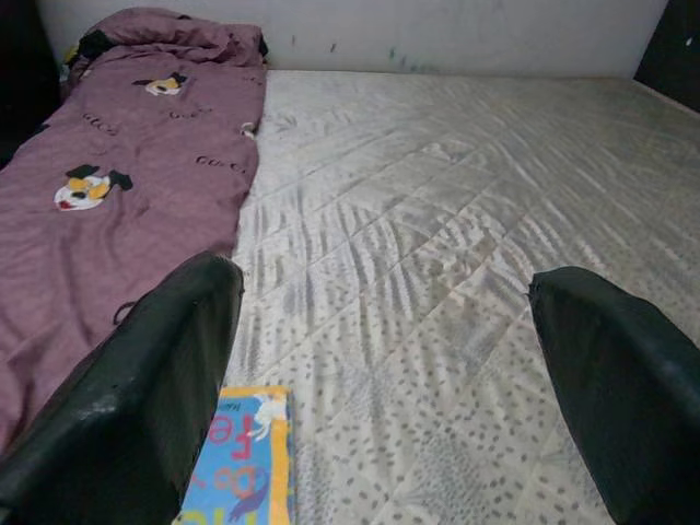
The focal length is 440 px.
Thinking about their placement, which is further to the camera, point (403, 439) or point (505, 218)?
point (505, 218)

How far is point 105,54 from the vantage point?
1.17 m

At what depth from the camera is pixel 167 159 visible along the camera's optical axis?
32.28 inches

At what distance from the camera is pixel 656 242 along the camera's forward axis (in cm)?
76.9

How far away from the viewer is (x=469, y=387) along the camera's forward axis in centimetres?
51.2

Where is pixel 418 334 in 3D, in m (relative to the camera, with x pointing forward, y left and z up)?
(0.569, -0.085, -0.097)

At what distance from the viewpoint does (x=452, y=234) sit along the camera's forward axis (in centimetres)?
74.1

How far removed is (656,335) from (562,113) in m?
1.34

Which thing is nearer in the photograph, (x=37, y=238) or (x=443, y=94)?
(x=37, y=238)

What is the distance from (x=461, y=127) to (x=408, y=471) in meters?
0.87

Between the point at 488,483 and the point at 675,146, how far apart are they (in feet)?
3.57

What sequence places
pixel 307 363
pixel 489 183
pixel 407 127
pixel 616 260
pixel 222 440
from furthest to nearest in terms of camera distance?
pixel 407 127 → pixel 489 183 → pixel 616 260 → pixel 307 363 → pixel 222 440

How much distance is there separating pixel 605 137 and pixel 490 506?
1026 mm

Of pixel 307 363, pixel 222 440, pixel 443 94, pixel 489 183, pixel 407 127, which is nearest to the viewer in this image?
pixel 222 440

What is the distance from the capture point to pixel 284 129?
3.314 feet

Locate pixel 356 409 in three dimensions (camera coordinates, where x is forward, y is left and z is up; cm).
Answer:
(48.2, -0.5, -16.4)

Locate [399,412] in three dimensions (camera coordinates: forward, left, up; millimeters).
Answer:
(482, -52, -167)

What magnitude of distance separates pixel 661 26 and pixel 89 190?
1.67 meters

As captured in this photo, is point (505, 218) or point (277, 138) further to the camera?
point (277, 138)

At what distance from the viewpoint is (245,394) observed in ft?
1.50

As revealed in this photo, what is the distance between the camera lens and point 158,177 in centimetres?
76.9

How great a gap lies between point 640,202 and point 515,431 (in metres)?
0.64

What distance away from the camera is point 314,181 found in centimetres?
84.4
